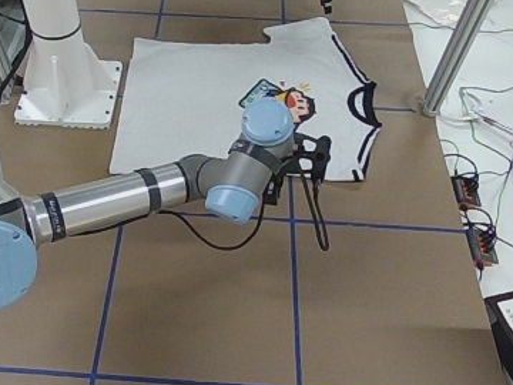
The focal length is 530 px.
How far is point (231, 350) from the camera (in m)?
1.053
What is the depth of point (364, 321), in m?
1.087
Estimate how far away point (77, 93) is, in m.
1.431
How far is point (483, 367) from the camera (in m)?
1.032
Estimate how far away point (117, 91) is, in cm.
147.1
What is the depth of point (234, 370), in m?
1.029
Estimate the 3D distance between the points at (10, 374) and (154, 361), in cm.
28.0
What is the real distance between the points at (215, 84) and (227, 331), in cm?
76.0
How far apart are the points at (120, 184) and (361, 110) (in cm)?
87.2
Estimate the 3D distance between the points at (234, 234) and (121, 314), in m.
0.318
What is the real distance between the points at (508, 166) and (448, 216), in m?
0.386
